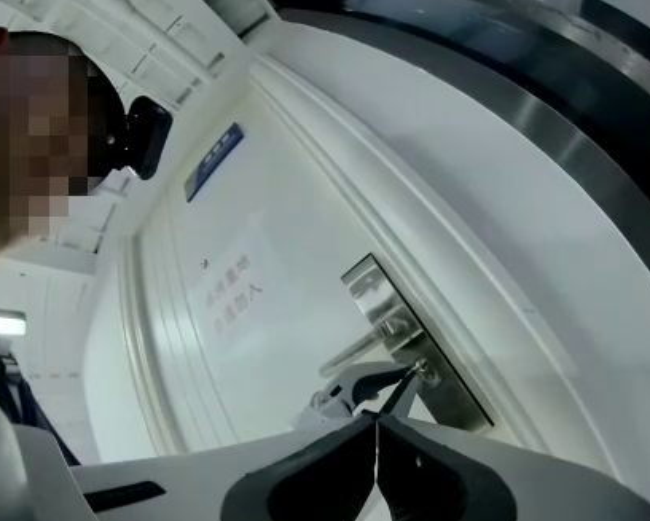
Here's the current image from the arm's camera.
Input: How much farther away does pixel column 292, row 403 sit than the lock plate at column 405, row 324?
A: 3.6 centimetres B: 7.4 centimetres C: 1.8 centimetres D: 14.9 centimetres
Output: B
Input: How much farther away does pixel column 274, row 274 sit than pixel column 486, row 370?
A: 57.1 centimetres B: 26.0 centimetres C: 17.5 centimetres D: 38.5 centimetres
Output: B
Input: How much farther away does pixel column 289, row 153 sit than pixel column 540, row 239?
A: 21.9 centimetres B: 45.0 centimetres C: 31.4 centimetres
Output: C
Input: How far off is pixel column 534, row 252 from whoever took this picture?
A: 34.9 centimetres B: 24.6 centimetres
Output: B
